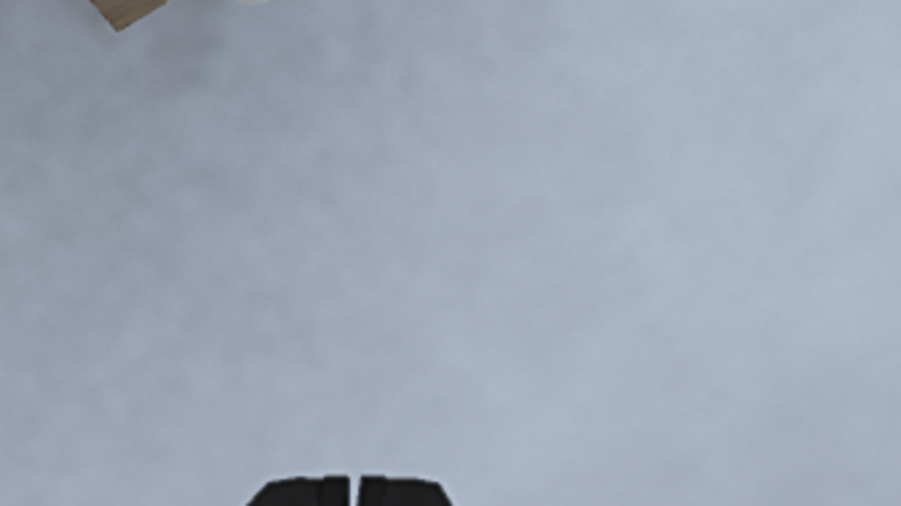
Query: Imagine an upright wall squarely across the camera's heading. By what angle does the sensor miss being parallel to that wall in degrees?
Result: 49
